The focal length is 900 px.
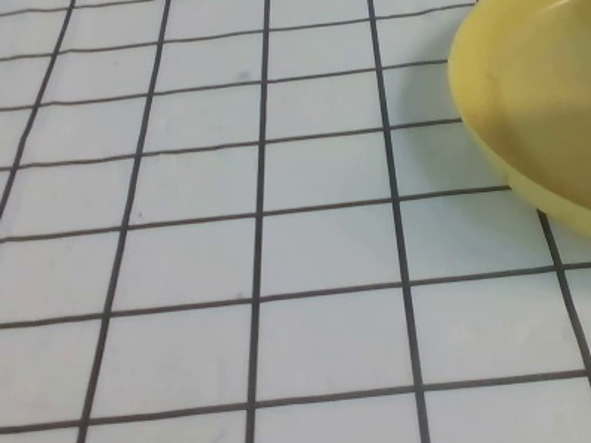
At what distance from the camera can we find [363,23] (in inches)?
15.47

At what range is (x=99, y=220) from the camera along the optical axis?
328 millimetres

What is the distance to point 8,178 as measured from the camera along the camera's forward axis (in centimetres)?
35.3

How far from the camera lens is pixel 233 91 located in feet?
1.217

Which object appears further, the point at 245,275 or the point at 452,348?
the point at 245,275

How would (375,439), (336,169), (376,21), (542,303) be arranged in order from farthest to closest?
1. (376,21)
2. (336,169)
3. (542,303)
4. (375,439)

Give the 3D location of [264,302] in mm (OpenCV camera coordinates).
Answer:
(-10, 26, 287)

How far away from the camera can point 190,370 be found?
0.896 ft

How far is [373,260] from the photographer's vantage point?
29.2 cm

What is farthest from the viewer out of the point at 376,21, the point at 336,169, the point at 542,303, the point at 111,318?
the point at 376,21

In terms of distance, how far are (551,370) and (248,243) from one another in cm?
10.9

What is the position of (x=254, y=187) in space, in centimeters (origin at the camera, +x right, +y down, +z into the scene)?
(-1.5, -1.2, 32.7)

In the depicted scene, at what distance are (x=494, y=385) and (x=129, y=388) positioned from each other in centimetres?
10.7

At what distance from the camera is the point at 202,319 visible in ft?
0.939

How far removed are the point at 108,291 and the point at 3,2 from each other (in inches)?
8.67

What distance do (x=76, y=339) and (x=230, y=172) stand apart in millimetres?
84

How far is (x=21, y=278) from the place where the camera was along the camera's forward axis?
12.32 inches

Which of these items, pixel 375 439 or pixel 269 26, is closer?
pixel 375 439

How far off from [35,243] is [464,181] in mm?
152

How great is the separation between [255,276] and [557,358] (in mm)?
98

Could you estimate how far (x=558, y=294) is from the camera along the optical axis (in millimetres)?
270

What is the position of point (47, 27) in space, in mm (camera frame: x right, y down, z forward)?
(-117, -92, 431)

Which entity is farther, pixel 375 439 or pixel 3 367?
pixel 3 367
